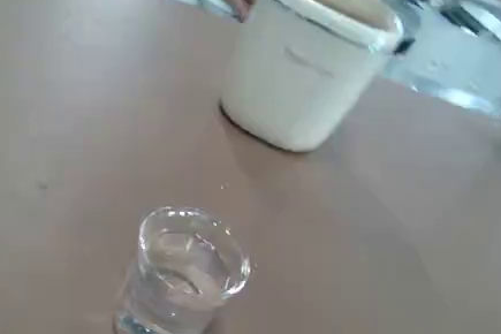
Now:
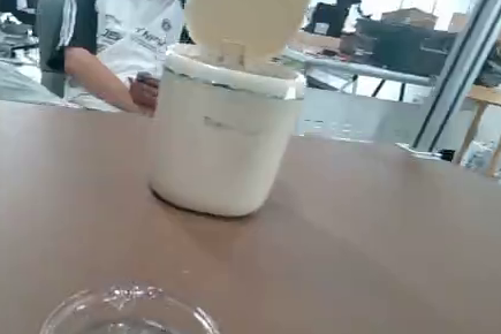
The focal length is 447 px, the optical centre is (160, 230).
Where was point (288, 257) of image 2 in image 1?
[322, 201]
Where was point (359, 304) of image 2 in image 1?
[367, 261]
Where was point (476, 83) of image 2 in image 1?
out of view
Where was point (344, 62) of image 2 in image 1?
out of view
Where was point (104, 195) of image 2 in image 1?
[175, 98]
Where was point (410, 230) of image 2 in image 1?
[459, 211]
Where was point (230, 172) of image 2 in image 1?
[296, 107]
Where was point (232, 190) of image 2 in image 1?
[292, 125]
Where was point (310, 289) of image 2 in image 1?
[328, 235]
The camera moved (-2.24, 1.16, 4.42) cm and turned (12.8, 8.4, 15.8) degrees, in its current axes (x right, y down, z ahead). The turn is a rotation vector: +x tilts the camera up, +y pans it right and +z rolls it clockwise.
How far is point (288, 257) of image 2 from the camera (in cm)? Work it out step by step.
In image 1: (322, 201)
Lens distortion: small
Corrected for the turn = (322, 201) rotated by (-12.8, -8.4, -15.8) degrees = (252, 267)
Disparity in x = 252 - 288 = -36 px
Pixels from centre = 252 - 160 = 92 px
Depth = (focal length * move right - pixels from centre * move ahead) / disparity = (447 * (-2.24) - 92 * 4.42) / (-36) = (-1001.28 - 406.64) / (-36) = -1407.92 / (-36) = 39.1 cm
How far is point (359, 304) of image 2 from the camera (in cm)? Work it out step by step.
In image 1: (367, 261)
Lens distortion: small
Corrected for the turn = (367, 261) rotated by (-12.8, -8.4, -15.8) degrees = (311, 311)
Disparity in x = 311 - 359 = -48 px
Pixels from centre = 311 - 160 = 151 px
Depth = (focal length * move right - pixels from centre * move ahead) / disparity = (447 * (-2.24) - 151 * 4.42) / (-48) = (-1001.28 - 667.42) / (-48) = -1668.7 / (-48) = 34.8 cm
